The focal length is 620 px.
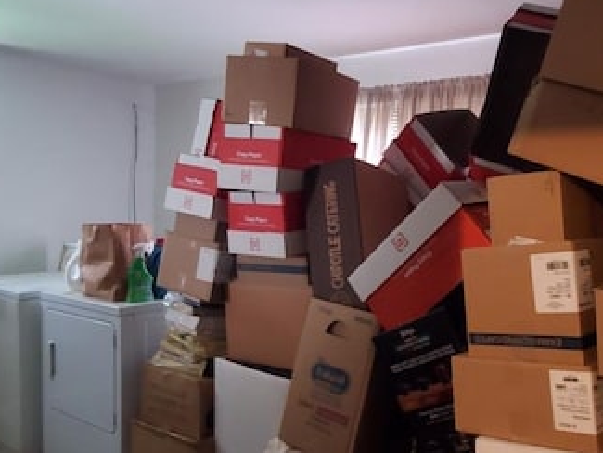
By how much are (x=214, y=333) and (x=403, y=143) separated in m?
1.07

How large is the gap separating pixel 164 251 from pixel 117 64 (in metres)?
2.04

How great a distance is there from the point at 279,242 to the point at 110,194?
8.58ft

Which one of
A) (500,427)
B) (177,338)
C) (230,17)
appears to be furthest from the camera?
(230,17)

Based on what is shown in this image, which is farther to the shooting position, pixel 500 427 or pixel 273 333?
pixel 273 333

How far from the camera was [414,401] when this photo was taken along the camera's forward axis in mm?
1719

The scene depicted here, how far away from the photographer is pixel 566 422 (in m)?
1.23

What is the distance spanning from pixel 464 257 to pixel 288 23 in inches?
84.9

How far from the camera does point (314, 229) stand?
7.02ft

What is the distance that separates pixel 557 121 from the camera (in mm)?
1418

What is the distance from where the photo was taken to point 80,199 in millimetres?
4189

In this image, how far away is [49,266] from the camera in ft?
12.8

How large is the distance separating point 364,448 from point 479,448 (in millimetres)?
487

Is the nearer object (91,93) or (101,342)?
(101,342)

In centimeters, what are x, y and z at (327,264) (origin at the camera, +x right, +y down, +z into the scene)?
(8, 13, 207)

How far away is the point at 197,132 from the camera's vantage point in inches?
99.7

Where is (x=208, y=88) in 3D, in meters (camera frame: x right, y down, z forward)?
(-0.68, -1.00, 4.50)

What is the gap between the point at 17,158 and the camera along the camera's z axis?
3797 mm

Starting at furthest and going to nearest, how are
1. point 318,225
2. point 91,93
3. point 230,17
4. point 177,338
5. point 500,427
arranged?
point 91,93 → point 230,17 → point 177,338 → point 318,225 → point 500,427

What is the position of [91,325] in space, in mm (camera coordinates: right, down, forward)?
(-942, 446, 2710)

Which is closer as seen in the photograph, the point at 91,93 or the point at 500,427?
the point at 500,427

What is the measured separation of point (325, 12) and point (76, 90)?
2.02 metres

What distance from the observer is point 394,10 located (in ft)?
9.76
